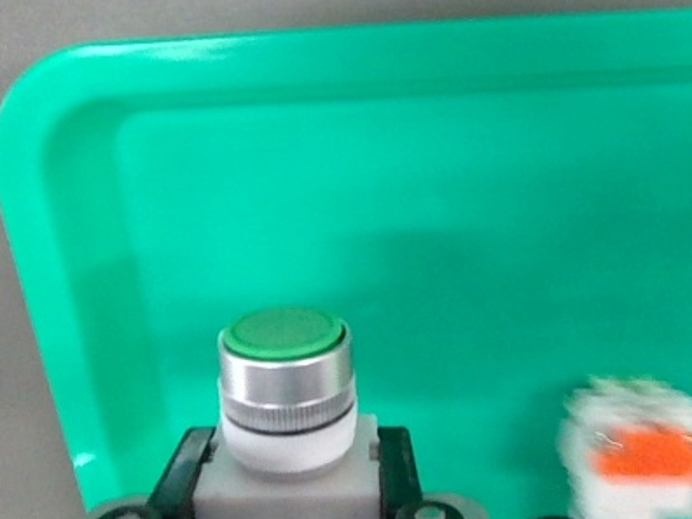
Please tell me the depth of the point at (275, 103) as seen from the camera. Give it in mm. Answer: 203 mm
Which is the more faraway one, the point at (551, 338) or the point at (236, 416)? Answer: the point at (551, 338)
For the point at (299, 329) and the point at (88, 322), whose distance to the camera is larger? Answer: the point at (88, 322)
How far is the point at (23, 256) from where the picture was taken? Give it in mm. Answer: 202 mm
